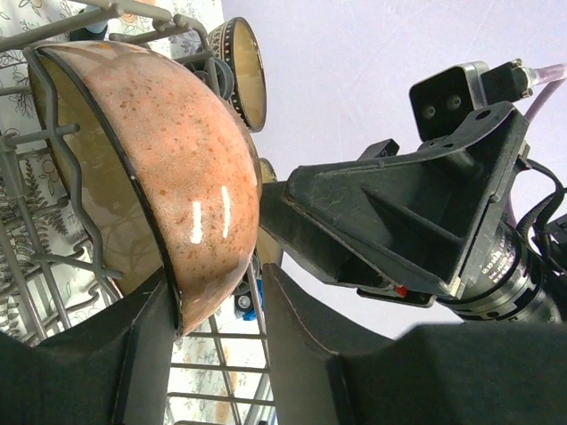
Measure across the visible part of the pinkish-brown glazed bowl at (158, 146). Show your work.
Physical size ≈ 9.9 cm
Edge pixels: (128, 45), (209, 314)
Size in the image = √((209 − 128)² + (314 − 45)²) = 281 px
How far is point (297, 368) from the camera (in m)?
0.08
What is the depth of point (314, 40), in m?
0.54
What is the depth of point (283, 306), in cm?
9.7
